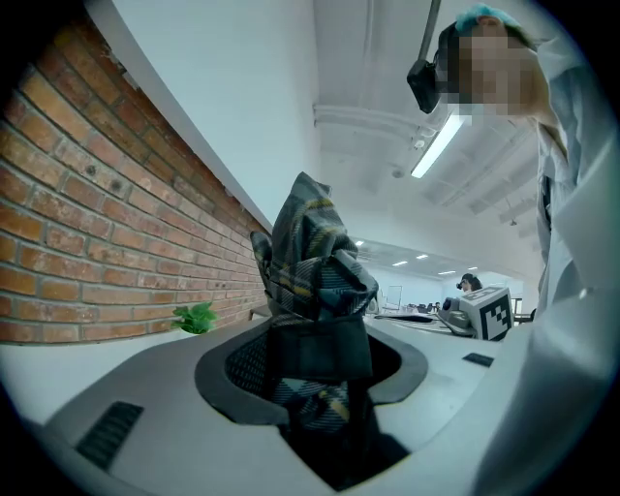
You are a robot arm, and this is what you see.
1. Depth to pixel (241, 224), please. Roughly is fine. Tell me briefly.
I'd estimate 88 cm.
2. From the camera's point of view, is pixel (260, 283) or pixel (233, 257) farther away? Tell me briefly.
The farther one is pixel (260, 283).
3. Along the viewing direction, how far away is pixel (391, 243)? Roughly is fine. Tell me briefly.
It's roughly 269 cm from the lens.
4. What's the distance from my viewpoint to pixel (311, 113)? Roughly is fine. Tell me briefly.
About 127 cm.
